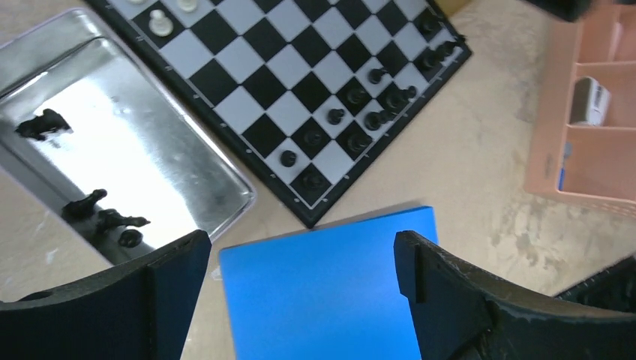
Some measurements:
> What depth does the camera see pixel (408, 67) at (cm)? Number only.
34.6
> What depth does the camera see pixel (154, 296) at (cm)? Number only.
9.7
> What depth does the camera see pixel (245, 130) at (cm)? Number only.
29.1
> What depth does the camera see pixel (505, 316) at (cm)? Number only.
6.5
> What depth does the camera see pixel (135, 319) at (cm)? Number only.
8.8
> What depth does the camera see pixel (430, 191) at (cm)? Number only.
37.1
